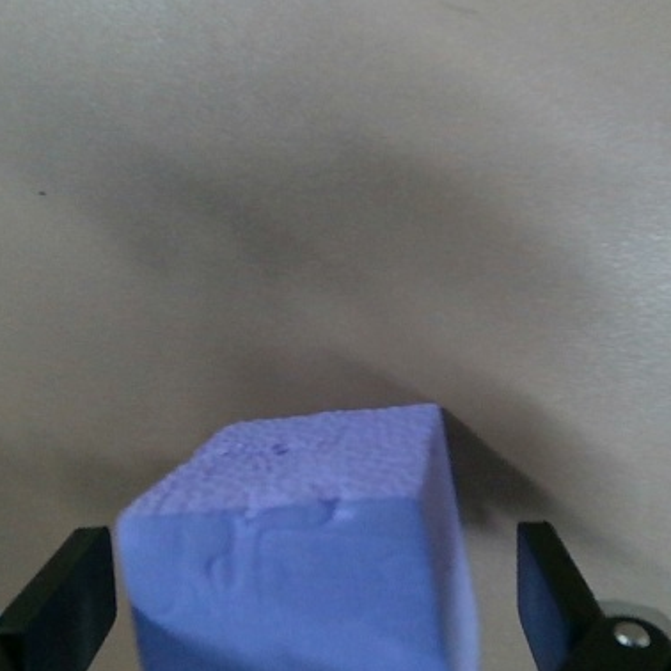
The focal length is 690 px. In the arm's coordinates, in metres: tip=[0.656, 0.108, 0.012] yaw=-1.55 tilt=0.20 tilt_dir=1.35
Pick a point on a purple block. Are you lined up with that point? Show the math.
Purple block: at (297, 584)
Where the gripper would land: (317, 533)
Error right in the image ≈ 0.008 m, ignoring height (the point only appears left of the landing spot because of the viewpoint)
Error up in the image ≈ 0.012 m, ignoring height (the point only appears below the landing spot because of the viewpoint)
Image right, in the arm's axes = (cos(yaw), sin(yaw)) = (cos(-1.55), sin(-1.55)) = (0.021, -1.000)
Image up, in the arm's axes = (-sin(yaw), cos(yaw)) = (1.000, 0.021)
Move = error right × image right + error up × image up = 0.008 × (0.021, -1.000) + 0.012 × (1.000, 0.021) = (0.012, -0.008) m
New position = tip + move = (0.656, 0.108) + (0.012, -0.008) = (0.668, 0.100) m
Distance to move = √(0.012² + (-0.008)²) = 0.014 m
Lined up (within 0.02 m)? 0.014 < 0.02, so yes
